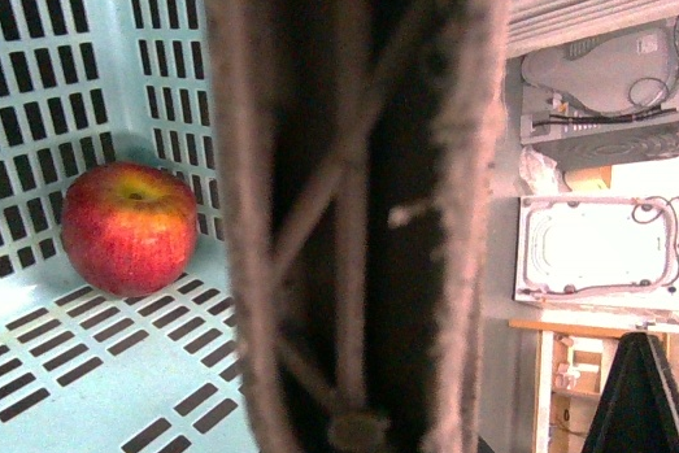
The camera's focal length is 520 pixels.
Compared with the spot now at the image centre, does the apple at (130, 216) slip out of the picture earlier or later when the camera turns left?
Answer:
Later.
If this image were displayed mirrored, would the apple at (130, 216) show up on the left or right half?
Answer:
Right.
